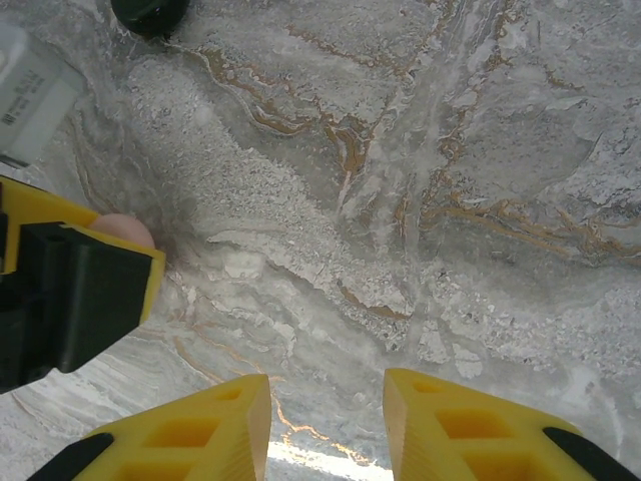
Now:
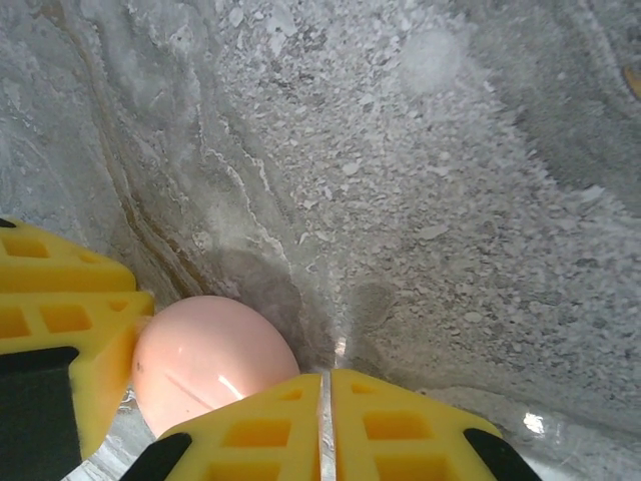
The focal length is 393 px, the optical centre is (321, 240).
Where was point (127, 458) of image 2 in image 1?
hidden
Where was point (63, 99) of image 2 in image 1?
[59, 144]
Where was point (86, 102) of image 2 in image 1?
[71, 144]
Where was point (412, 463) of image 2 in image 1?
on the gripper
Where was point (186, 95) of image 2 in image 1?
[118, 136]
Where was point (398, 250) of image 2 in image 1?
[196, 181]
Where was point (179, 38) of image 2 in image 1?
[117, 115]
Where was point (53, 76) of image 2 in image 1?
[55, 134]
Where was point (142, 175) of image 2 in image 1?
[94, 172]
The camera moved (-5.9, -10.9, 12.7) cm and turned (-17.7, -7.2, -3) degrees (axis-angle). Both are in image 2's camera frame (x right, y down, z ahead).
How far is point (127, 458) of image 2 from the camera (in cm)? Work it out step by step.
In image 1: hidden, so can't triangulate
Estimated depth ≈ 14.9 cm
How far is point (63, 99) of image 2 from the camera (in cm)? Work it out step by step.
In image 1: (59, 144)
Lens distortion: small
Corrected for the turn = (59, 144) rotated by (17.7, 7.2, 3) degrees = (105, 0)
Parallax in y = 0 - 99 = -99 px
Pixels from centre = 0 - 240 = -240 px
Depth = (focal length · move down - pixels from centre · move ahead) / parallax = (393 · (-10.9) - (-240) · 12.7) / (-99) = (-4283.7 - (-3048)) / (-99) = -1235.7 / (-99) = 12.5 cm
